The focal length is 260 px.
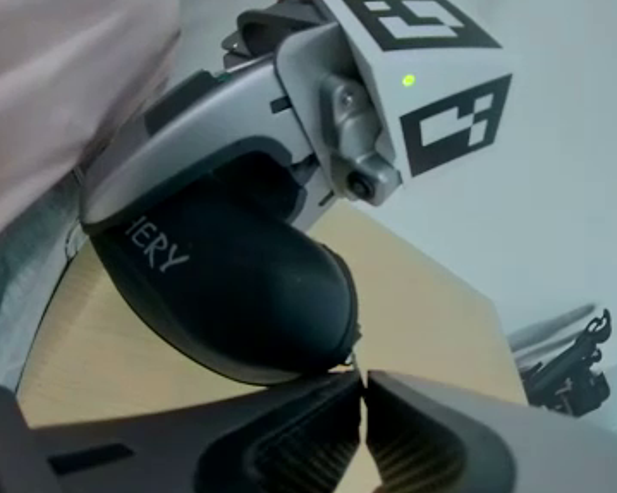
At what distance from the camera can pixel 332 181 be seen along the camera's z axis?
149mm

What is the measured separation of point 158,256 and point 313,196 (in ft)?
0.295

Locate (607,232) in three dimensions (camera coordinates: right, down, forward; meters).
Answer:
(0.938, -0.040, 0.494)

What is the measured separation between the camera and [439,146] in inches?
4.47

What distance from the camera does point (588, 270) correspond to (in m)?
0.653

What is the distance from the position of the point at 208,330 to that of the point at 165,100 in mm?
105

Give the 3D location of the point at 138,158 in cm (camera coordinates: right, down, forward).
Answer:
(-7.5, -3.7, 10.4)

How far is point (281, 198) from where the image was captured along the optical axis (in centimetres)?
15.9

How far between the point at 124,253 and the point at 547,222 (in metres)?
0.798

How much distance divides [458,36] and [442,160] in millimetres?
62

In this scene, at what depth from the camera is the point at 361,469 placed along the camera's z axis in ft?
0.718

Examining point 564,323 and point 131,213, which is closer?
point 131,213

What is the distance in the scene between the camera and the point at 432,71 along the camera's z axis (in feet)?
0.282

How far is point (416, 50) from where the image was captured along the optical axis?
0.271 ft

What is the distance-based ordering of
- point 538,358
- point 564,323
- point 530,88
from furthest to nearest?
1. point 538,358
2. point 564,323
3. point 530,88

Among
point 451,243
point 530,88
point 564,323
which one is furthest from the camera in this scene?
point 564,323

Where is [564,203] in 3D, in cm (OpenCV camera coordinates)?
(61.8, -10.6, 44.2)

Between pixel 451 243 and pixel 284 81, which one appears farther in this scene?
pixel 451 243

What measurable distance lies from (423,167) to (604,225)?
2.945ft

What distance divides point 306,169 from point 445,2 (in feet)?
0.394

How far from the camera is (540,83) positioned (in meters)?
0.271

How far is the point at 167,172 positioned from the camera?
0.113m

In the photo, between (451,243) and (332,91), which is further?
(451,243)
